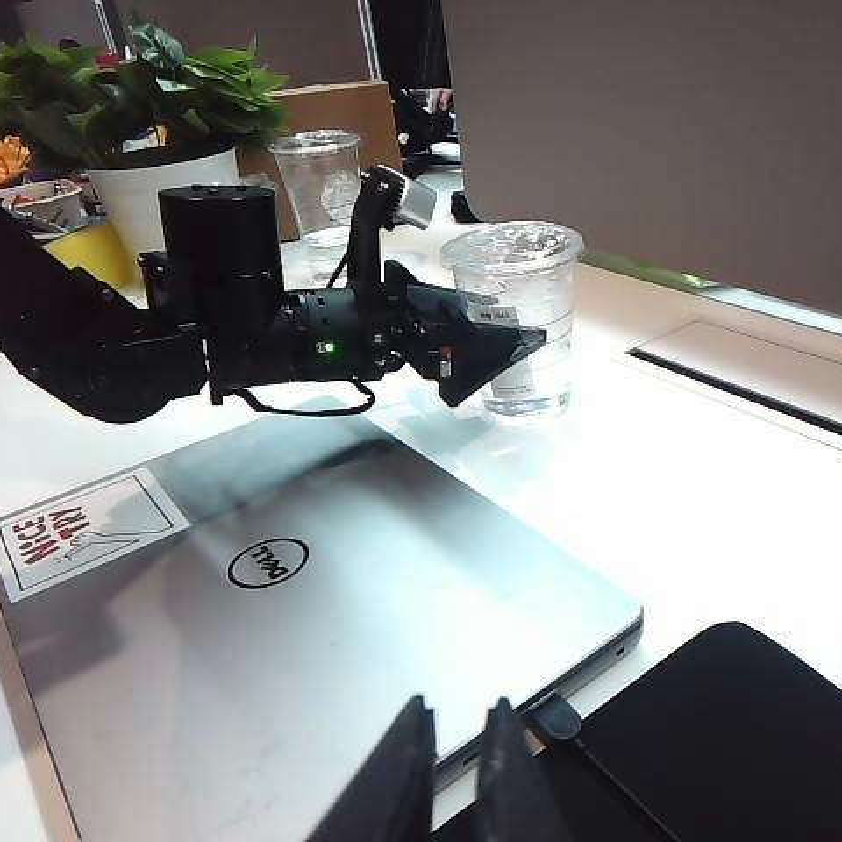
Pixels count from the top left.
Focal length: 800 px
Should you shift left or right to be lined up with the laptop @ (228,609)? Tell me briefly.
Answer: I'm going with left.
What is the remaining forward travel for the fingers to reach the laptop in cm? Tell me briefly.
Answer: Approximately 21.5 cm.
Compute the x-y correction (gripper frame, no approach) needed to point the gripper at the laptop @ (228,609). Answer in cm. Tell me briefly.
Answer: The gripper should go 14.3 cm left and 19.8 cm down.
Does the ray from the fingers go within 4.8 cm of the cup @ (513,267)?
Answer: no
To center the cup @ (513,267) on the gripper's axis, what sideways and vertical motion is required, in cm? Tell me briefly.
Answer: It's 1.4 cm left and 9.9 cm down.
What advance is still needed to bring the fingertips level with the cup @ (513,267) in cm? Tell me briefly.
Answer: Still 41.5 cm.
